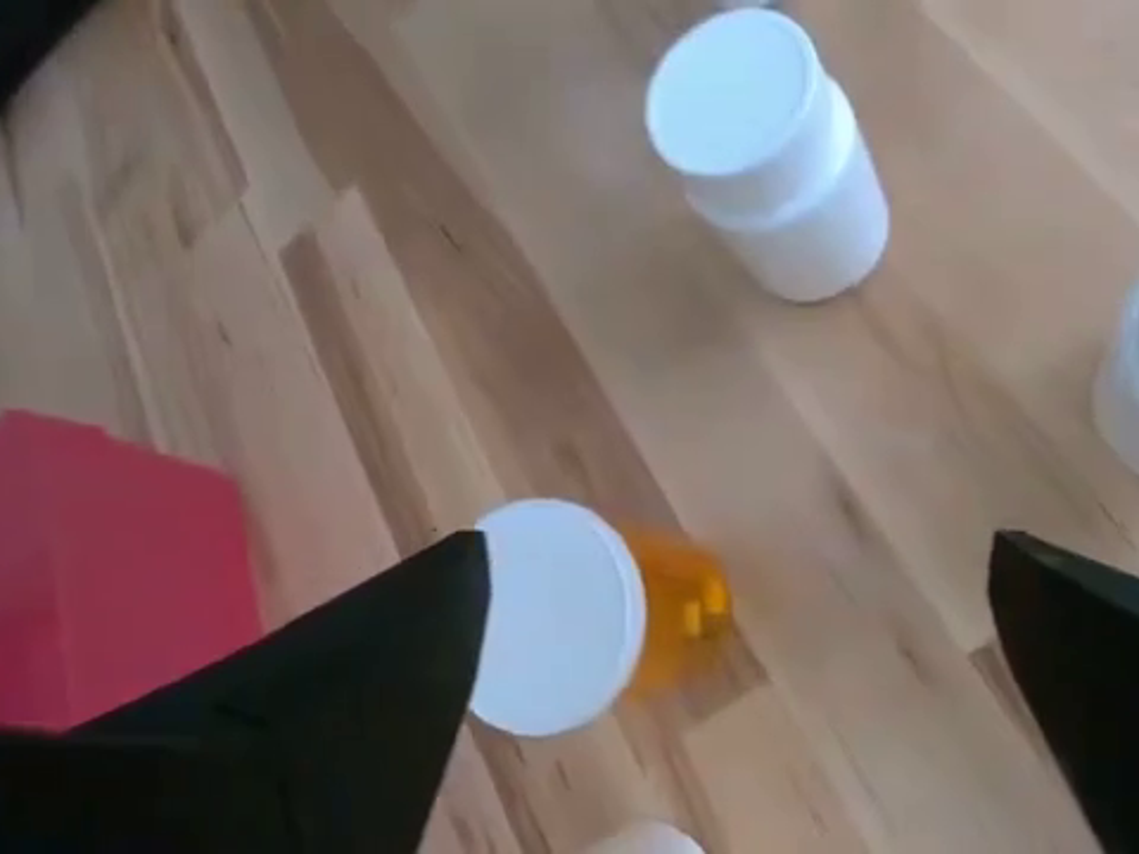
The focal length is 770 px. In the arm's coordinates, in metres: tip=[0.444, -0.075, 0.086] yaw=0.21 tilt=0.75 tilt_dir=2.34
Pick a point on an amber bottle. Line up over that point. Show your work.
Amber bottle: pixel (670, 601)
Spot straight below the gripper: (887, 588)
Gap right in the image ≈ -0.045 m
Gap up in the image ≈ -0.004 m
Image right, in the arm's axes = (cos(yaw), sin(yaw)) = (cos(0.21), sin(0.21)) = (0.978, 0.208)
Image up, in the arm's axes = (-sin(yaw), cos(yaw)) = (-0.208, 0.978)
Move = gap right * image right + gap up * image up = -0.045 * (0.978, 0.208) + (-0.004) * (-0.208, 0.978) = (-0.043, -0.013) m
New position = tip + move = (0.444, -0.075) + (-0.043, -0.013) = (0.401, -0.088) m
Length of the move = sqrt((-0.043)^2 + (-0.013)^2) = 0.045 m
Lined up already (within 0.02 m)? 0.045 >= 0.02, so no
